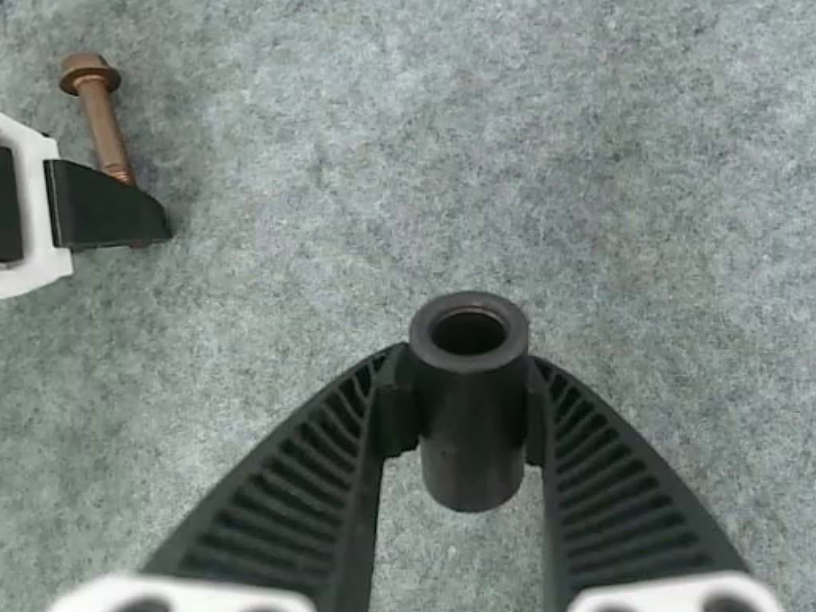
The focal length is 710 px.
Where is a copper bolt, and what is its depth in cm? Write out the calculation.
Position in the image: (90, 79)
Edges: (76, 54), (129, 160)
Apparent size = √((129 - 76)² + (160 - 54)²) = 119 px
Actual size ≈ 4.4 cm
Depth = focal length × actual size / apparent size = 710 × 4.4 / 119 = 26.3 cm
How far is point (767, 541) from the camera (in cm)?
21.9
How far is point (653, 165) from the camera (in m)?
0.249
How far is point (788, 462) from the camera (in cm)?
22.3
